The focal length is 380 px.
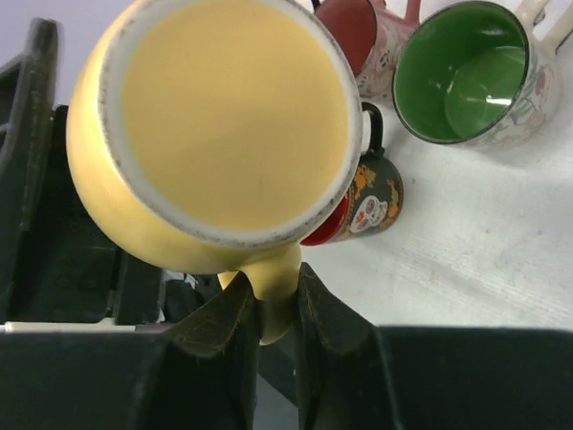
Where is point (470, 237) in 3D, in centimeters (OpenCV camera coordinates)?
(18.7, 2.3, 38.1)

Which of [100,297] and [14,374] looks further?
[100,297]

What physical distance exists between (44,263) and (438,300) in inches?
14.71

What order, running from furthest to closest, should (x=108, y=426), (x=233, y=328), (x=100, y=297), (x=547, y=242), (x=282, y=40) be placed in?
1. (x=547, y=242)
2. (x=100, y=297)
3. (x=282, y=40)
4. (x=233, y=328)
5. (x=108, y=426)

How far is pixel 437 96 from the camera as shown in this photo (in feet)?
1.18

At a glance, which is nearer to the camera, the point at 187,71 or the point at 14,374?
the point at 14,374

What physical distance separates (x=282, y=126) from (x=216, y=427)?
0.238 ft

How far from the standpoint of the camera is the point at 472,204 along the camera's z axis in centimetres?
37.8

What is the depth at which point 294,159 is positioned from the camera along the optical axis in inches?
4.04

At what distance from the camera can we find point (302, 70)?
105 millimetres

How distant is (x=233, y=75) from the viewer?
0.324ft

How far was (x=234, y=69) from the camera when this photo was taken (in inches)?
3.90

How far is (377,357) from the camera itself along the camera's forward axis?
0.110 feet

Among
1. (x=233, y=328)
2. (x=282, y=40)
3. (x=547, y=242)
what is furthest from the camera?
(x=547, y=242)

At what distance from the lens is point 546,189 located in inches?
13.09

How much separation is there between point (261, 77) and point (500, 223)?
33.9 centimetres

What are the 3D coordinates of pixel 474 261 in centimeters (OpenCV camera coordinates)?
(19.1, 4.7, 38.0)

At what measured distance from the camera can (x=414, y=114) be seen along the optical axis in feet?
1.05

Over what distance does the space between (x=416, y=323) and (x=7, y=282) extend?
0.40 meters

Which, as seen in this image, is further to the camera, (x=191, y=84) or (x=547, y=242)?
(x=547, y=242)

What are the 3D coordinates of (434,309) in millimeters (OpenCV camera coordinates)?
(163, 104, 412)

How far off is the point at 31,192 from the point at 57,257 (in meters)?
0.04

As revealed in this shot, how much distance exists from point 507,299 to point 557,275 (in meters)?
0.05
